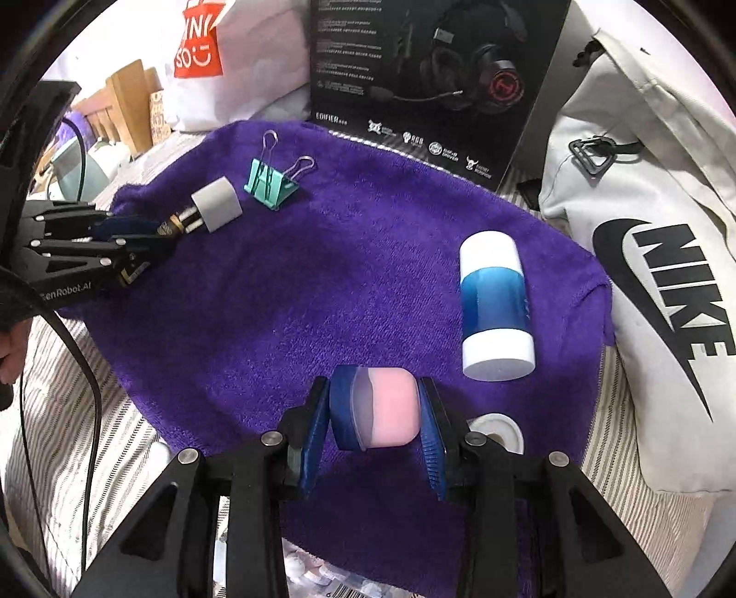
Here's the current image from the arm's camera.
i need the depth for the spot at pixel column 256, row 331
Close to 0.142 m.
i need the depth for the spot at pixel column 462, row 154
Close to 0.210 m.
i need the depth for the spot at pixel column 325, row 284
Close to 0.158 m.
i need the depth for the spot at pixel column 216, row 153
Close to 0.193 m.
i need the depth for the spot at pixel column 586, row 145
Close to 0.132 m.
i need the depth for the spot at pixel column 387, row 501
Close to 0.108 m.
